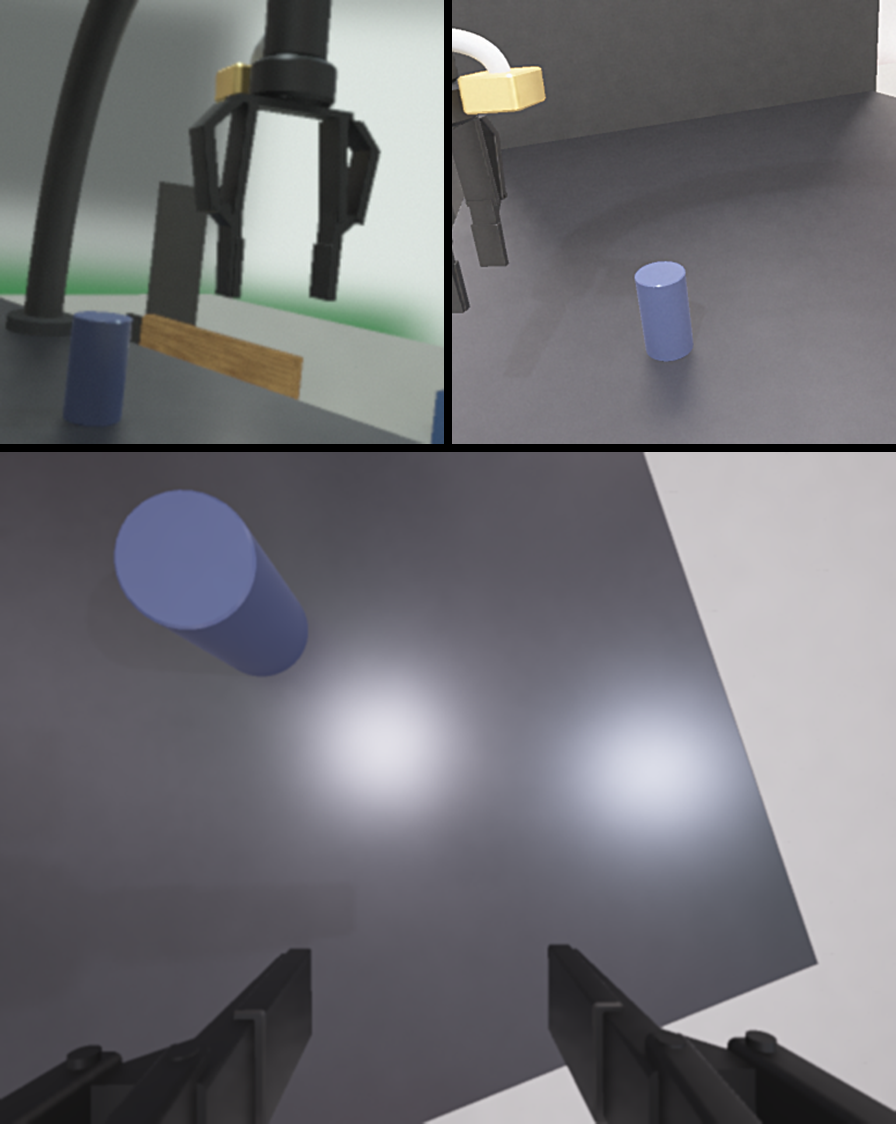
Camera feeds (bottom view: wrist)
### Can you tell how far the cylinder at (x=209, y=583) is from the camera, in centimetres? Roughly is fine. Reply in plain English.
The z-distance from the camera to the cylinder at (x=209, y=583) is 17 centimetres.

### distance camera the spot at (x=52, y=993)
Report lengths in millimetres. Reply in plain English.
The spot at (x=52, y=993) lies at roughly 246 millimetres from the camera.

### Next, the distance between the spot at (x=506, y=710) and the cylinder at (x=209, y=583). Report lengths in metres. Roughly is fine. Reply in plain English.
Between the spot at (x=506, y=710) and the cylinder at (x=209, y=583), the distance is 0.14 metres.

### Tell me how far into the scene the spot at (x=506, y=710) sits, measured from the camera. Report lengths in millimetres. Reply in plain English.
Along the camera's viewing axis, the spot at (x=506, y=710) is 255 millimetres out.

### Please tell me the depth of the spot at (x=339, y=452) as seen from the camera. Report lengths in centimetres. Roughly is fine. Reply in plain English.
The distance between the lens and the spot at (x=339, y=452) is 25 centimetres.

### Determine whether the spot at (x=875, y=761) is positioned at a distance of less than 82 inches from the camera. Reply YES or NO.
YES

